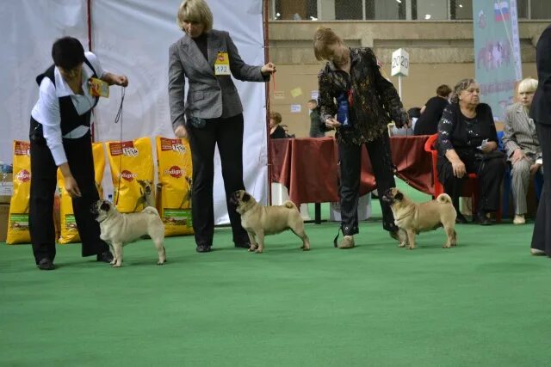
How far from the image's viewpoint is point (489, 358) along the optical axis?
7.61 feet

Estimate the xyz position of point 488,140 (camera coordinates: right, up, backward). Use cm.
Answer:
(161, 32, -664)

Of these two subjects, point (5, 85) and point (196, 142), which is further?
point (5, 85)

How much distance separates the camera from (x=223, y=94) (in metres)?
5.20

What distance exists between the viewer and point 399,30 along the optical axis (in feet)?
63.2

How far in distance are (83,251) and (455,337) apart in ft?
9.09

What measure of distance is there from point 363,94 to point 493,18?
13.0 ft

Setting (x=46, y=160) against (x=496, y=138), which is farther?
(x=496, y=138)

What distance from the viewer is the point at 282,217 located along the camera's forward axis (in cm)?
507

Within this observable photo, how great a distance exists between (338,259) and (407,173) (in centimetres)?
270

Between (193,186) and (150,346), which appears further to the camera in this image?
(193,186)

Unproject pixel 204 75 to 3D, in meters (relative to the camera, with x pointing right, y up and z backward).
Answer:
(-0.42, 0.64, -5.22)

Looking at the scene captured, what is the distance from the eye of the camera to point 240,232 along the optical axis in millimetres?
5410

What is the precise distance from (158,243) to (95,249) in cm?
41

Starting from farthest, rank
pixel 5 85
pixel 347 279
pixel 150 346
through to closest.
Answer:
pixel 5 85
pixel 347 279
pixel 150 346

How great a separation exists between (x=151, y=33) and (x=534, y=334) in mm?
4719

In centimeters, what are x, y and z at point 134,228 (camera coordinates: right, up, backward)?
(-74, -23, -461)

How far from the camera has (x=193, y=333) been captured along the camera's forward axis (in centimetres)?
275

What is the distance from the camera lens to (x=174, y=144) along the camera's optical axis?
21.2 ft

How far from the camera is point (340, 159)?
205 inches

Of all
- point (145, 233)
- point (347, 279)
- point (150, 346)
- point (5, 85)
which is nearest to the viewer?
point (150, 346)

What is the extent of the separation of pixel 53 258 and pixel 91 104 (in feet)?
2.77

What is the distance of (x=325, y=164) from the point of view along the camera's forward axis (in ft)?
22.8
